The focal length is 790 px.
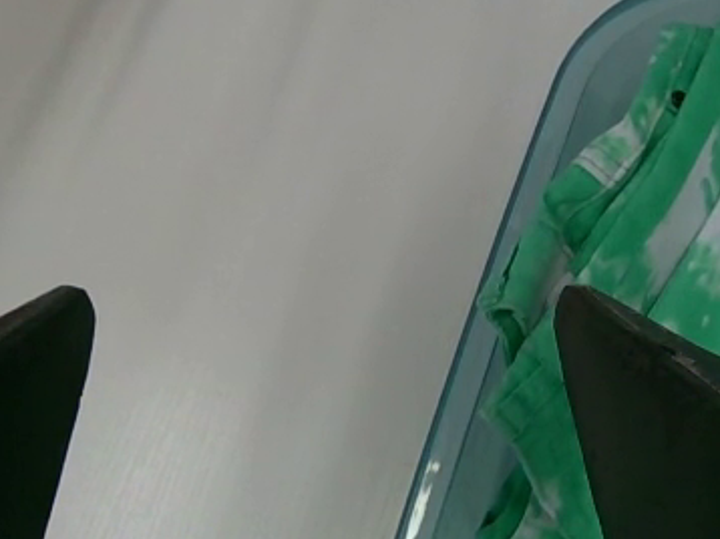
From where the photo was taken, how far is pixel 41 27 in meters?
0.56

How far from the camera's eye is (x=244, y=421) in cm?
41.6

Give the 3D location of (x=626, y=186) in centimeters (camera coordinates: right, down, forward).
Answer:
(10.3, -3.3, 30.6)

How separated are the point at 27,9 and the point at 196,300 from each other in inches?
11.45

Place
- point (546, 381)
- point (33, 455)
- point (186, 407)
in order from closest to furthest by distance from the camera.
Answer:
point (33, 455), point (546, 381), point (186, 407)

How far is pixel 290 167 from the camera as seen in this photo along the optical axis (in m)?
0.46

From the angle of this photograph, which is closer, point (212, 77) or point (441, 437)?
point (441, 437)

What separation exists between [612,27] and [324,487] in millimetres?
254

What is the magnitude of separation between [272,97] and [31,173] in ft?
0.57

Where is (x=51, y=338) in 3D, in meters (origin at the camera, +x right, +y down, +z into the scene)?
(-0.050, 0.011, 0.128)

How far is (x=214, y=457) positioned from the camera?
0.41 m

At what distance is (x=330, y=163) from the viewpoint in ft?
1.48

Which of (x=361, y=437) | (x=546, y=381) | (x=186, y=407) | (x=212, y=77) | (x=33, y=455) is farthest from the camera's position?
(x=212, y=77)

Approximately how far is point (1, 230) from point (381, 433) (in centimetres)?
28.6

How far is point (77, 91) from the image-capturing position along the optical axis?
525mm

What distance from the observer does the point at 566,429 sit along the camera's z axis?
0.30 meters

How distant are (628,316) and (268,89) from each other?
387mm

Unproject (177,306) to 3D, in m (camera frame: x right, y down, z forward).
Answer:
(-0.104, 0.021, 0.449)

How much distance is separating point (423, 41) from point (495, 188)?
0.11m

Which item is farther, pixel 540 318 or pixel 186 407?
pixel 186 407

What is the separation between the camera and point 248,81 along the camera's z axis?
48.8cm

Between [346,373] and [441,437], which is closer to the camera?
[441,437]

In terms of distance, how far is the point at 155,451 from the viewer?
42.4cm
